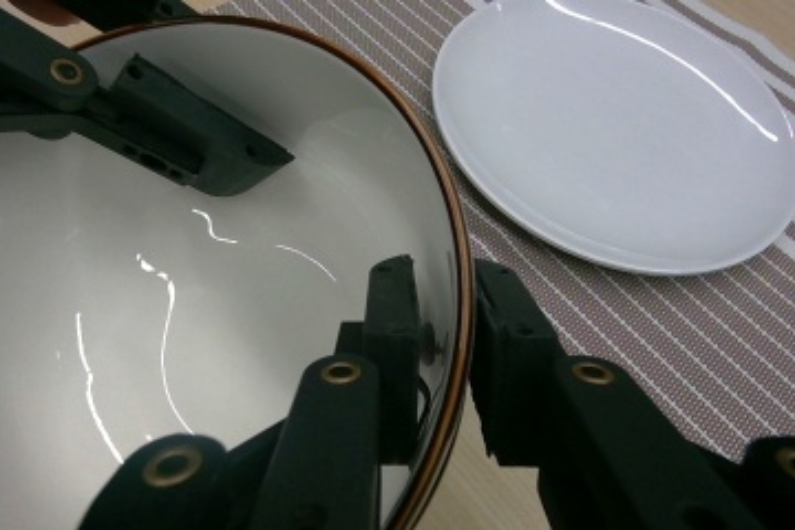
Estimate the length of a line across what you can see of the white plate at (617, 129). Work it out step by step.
Physical span ≈ 19.8 cm
Opposite edges: (445, 46), (789, 218)
Span in pixels = sqrt((789 - 445)^2 + (218 - 46)^2) = 385 px
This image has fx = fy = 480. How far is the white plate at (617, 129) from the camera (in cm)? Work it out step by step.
Distance from the camera = focal length * physical span / span in pixels = 480 * 19.8 / 385 = 24.7 cm
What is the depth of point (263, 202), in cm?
13.8
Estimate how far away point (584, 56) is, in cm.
29.4
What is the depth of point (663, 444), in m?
0.053
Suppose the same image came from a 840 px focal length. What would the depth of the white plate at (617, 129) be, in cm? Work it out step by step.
Distance from the camera = focal length * physical span / span in pixels = 840 * 19.8 / 385 = 43.2 cm
